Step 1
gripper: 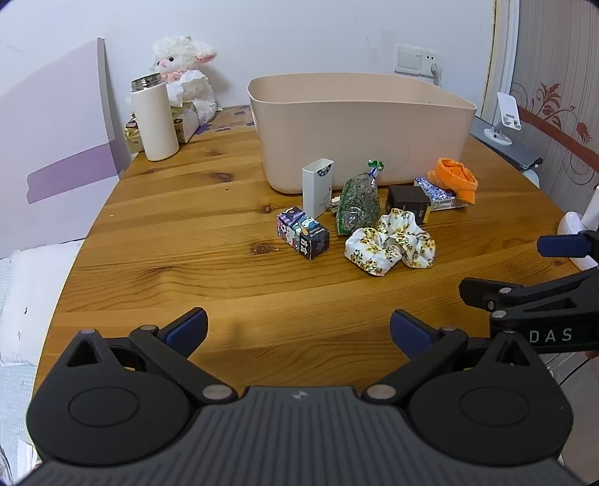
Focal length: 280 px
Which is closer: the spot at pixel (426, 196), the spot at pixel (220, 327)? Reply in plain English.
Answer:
The spot at pixel (220, 327) sits closer.
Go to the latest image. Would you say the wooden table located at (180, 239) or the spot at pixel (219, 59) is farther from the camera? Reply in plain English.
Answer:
Looks like the spot at pixel (219, 59).
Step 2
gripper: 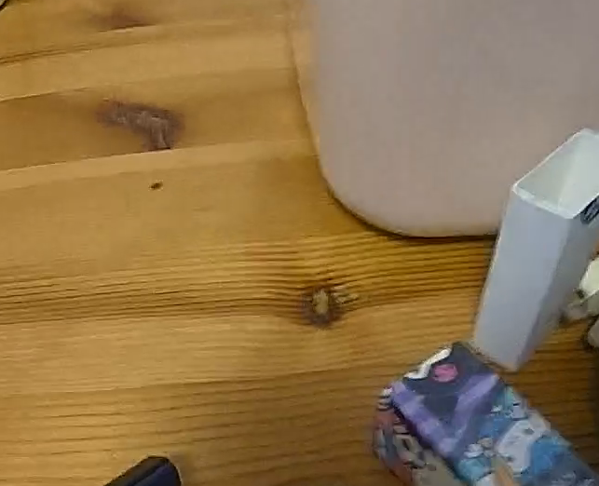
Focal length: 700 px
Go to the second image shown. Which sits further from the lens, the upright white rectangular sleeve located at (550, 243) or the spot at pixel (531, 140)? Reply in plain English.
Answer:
The spot at pixel (531, 140) is further.
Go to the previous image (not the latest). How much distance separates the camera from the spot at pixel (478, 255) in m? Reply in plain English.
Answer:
Approximately 0.256 metres.
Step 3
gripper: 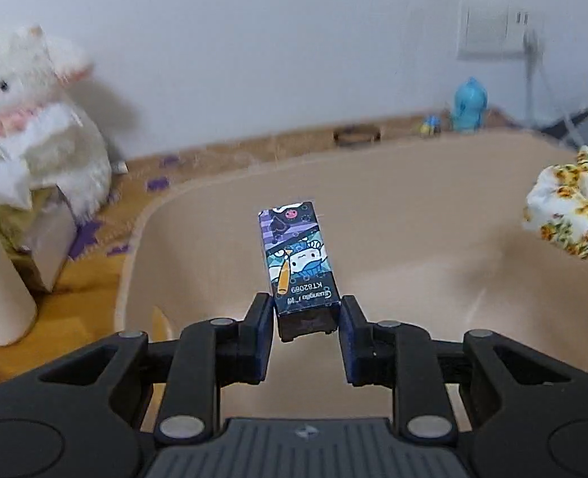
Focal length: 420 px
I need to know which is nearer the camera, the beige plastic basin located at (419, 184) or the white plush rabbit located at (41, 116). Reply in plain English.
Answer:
I'd say the beige plastic basin.
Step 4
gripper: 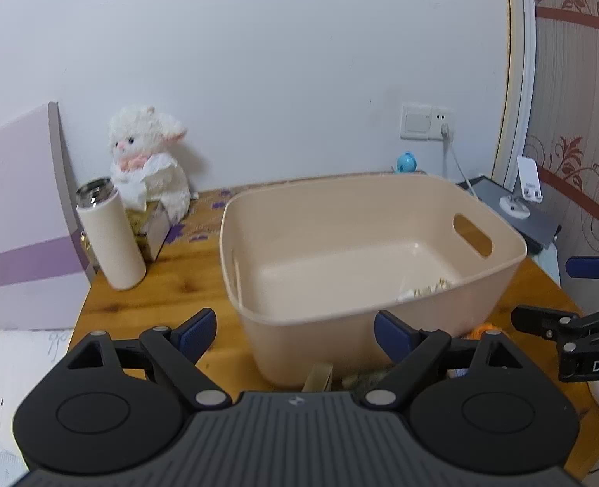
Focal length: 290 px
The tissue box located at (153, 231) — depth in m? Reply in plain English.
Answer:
Close to 0.419 metres.
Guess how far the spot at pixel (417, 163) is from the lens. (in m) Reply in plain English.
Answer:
The camera is 0.717 metres from the spot at pixel (417, 163).
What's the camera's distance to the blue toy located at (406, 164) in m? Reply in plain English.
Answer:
0.616 metres or so.
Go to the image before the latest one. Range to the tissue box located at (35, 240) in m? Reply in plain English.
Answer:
Depth: 0.338 metres.
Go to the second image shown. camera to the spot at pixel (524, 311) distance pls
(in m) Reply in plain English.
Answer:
Depth: 0.159 metres.
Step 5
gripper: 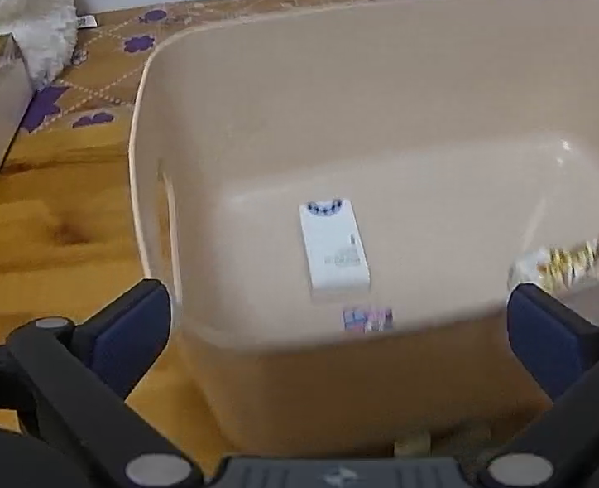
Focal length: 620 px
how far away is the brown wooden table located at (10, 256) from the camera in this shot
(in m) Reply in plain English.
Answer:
It's roughly 0.363 metres from the lens.
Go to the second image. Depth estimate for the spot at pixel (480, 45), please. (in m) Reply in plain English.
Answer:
It's roughly 0.148 metres from the lens.
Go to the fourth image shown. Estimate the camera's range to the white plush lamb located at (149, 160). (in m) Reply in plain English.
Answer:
The white plush lamb located at (149, 160) sits about 0.442 metres away.
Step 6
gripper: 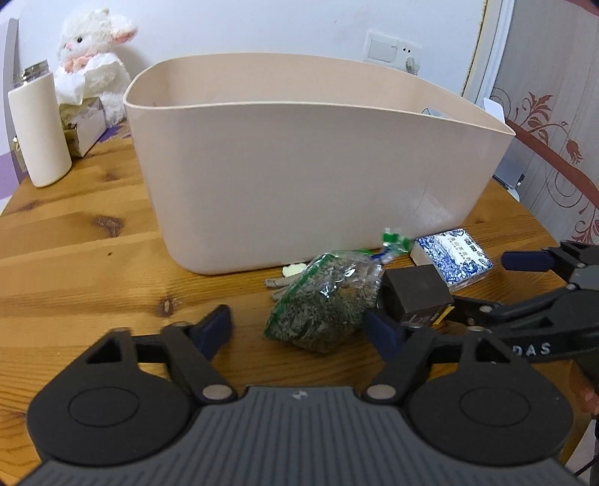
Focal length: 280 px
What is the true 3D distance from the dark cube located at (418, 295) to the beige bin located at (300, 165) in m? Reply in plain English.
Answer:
About 0.101 metres apart.
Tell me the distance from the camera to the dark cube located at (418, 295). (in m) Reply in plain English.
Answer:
Approximately 0.154 metres.
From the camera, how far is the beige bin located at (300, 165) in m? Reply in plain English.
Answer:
It's 0.128 metres away.
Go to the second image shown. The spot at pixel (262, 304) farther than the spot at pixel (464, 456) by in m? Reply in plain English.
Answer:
0.060 metres more distance.
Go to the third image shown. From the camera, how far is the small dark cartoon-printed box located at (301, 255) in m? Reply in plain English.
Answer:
The camera is 0.152 metres from the small dark cartoon-printed box located at (301, 255).
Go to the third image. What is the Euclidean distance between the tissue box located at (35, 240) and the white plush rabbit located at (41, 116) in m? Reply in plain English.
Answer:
It comes to 0.133 metres.
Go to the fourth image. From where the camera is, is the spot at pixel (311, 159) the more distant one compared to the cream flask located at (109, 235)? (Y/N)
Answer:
Y
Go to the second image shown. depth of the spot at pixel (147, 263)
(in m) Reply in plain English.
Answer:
About 0.208 metres from the camera.
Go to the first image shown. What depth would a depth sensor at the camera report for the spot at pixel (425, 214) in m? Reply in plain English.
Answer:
I'd estimate 0.283 metres.
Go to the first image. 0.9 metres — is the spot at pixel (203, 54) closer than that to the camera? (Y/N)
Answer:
Y
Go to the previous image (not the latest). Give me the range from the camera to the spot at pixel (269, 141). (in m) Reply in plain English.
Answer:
Depth: 0.371 metres.
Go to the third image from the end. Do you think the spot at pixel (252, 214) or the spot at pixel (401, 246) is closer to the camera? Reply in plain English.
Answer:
It looks like the spot at pixel (252, 214) is nearer.
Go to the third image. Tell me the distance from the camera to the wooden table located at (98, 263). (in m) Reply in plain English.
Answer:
The depth is 0.385 metres.
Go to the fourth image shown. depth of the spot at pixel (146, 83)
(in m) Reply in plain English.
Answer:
Somewhere near 0.456 metres.
